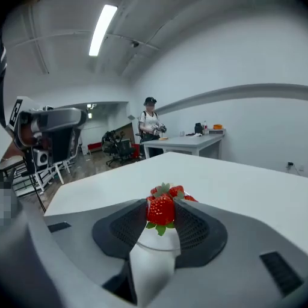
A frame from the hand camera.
> Could you estimate how far pixel (134, 186) is from the camera, in m?
0.278
> please estimate depth for pixel (143, 102)
(Unit: m)
2.598
> Pixel (97, 128) is how far from pixel (135, 138), in m?
3.757
> distance camera pixel (117, 187)
(Unit: m)
0.280
> Work out how far pixel (134, 186) is from pixel (141, 171). (Unit: m)
0.101
> Does the camera see pixel (135, 138) at a greater distance than pixel (141, 171)? Write 1 for yes and 0 for no.
1
> Is pixel (97, 128) set back farther from the camera than pixel (219, 103)? Write 1 for yes and 0 for no.
1
